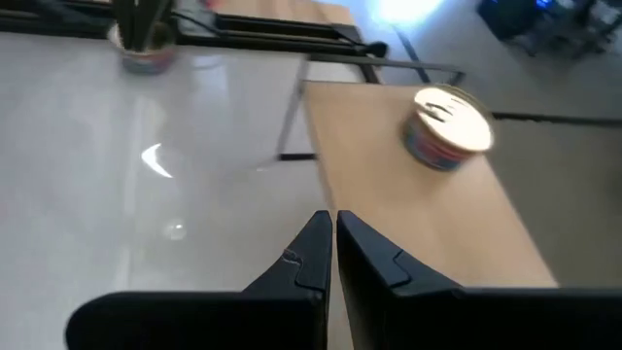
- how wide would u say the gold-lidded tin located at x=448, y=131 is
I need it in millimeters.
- ~80mm
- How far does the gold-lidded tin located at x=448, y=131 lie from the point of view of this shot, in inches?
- ~11.6in
